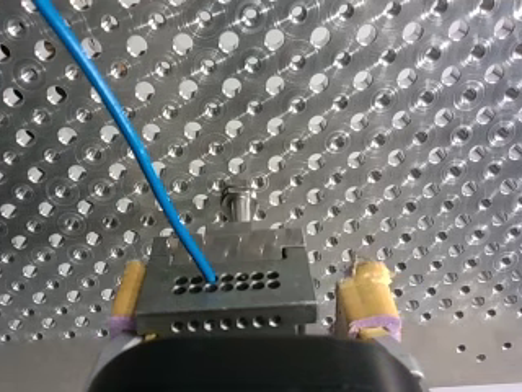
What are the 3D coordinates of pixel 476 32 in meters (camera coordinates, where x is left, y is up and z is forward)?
(-0.094, 0.071, 0.218)

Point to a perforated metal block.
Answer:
(229,304)

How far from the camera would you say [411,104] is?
0.233 meters

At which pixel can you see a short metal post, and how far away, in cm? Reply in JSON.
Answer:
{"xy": [240, 203], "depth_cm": 24.5}

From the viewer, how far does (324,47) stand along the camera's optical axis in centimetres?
21.8

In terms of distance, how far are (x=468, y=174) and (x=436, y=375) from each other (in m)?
0.152

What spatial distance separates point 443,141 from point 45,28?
0.619 ft

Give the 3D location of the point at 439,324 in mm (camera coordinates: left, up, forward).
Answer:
(-111, -79, 306)

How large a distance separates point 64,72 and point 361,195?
0.154 m

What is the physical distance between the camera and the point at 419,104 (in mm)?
233

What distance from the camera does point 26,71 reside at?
0.219 m

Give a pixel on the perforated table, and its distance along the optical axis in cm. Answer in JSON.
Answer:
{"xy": [431, 123], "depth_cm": 23.8}

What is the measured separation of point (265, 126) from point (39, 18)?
0.351ft

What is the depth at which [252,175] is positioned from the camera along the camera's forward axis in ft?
0.814

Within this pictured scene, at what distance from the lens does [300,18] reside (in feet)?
0.695

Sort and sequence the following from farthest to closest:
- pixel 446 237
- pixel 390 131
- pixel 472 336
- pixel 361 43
pixel 472 336 > pixel 446 237 > pixel 390 131 > pixel 361 43

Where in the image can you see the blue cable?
(127,135)

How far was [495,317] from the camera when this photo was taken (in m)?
0.305

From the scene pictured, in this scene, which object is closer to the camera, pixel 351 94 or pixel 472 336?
pixel 351 94

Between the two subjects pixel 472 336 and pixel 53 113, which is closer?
pixel 53 113

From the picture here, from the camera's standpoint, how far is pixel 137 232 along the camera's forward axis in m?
0.262
